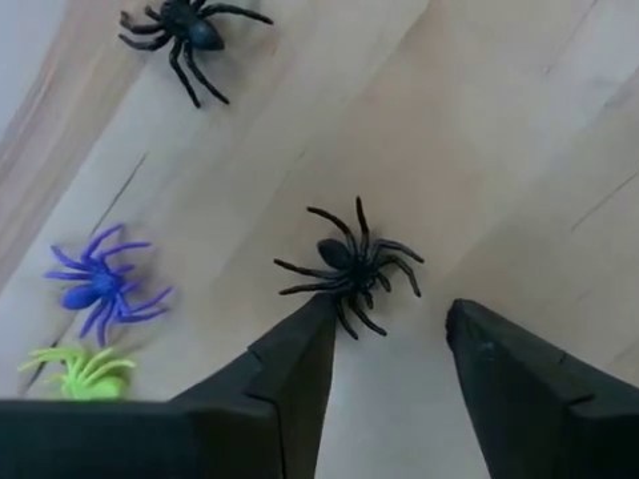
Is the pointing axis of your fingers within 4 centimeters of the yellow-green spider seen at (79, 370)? No.
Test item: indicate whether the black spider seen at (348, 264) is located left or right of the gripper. From what I can see, left.
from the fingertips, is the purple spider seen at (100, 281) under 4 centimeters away No.
